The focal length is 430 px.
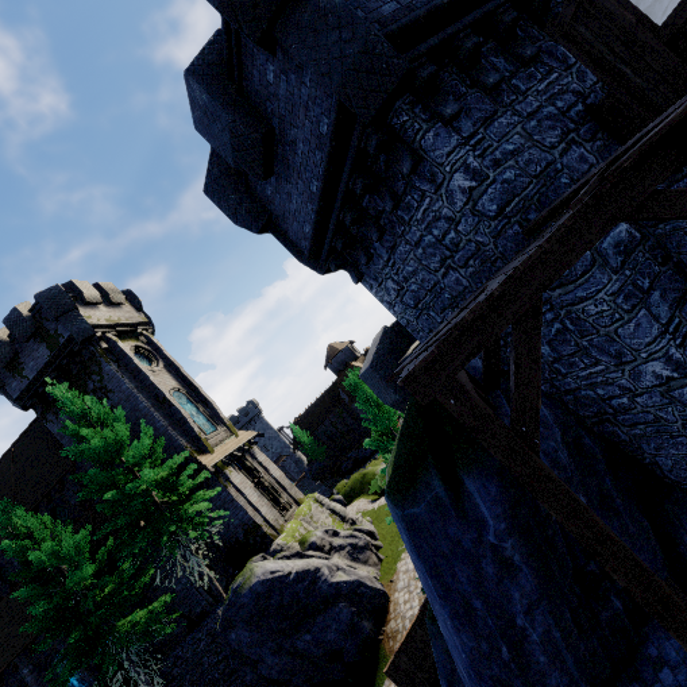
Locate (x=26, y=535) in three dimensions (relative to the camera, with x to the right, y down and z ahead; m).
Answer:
(-14.59, 8.82, 21.04)

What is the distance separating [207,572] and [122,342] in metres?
15.8

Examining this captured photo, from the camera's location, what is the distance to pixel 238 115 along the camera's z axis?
24.5 ft

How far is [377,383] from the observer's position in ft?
39.3

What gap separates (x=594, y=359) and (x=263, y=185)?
24.1 ft

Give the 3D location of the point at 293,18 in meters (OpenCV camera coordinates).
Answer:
(-0.65, -4.32, 5.62)

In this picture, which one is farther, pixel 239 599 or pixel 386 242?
pixel 239 599

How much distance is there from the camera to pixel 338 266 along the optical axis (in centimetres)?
989

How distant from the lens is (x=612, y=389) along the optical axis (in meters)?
6.49

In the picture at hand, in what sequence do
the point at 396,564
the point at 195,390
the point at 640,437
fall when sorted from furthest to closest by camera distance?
the point at 195,390, the point at 396,564, the point at 640,437

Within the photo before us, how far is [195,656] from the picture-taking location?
75.1ft

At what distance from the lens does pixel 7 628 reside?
2637 cm

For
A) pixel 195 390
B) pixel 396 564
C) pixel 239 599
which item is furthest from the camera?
pixel 195 390

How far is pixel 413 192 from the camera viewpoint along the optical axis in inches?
267

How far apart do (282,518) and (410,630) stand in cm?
1201

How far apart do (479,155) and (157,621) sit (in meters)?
23.0

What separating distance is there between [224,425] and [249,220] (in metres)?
22.4

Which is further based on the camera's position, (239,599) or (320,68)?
(239,599)

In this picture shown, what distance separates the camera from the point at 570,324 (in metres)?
6.21

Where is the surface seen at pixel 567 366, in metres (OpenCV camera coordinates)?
(3.66, 0.37, 6.88)

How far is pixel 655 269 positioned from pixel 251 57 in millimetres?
6788

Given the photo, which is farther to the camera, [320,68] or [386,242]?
[386,242]

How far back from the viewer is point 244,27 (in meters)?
5.71
